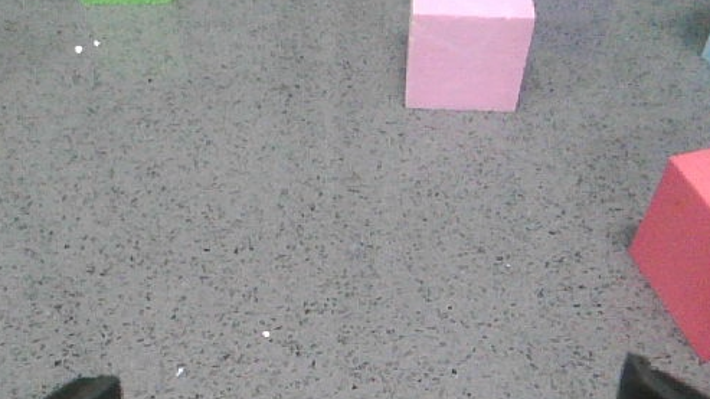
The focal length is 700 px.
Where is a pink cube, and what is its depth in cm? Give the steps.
Position in the image: (473, 12)
Edge pixels: (409, 30), (530, 37)
Size in pixels = √((530 - 409)² + (37 - 30)²) = 121 px
Actual size ≈ 6.2 cm
Distance = focal length × actual size / size in pixels = 700 × 6.2 / 121 = 35.9 cm
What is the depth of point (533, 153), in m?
0.376
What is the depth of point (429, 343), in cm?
29.6
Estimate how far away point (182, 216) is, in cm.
34.4
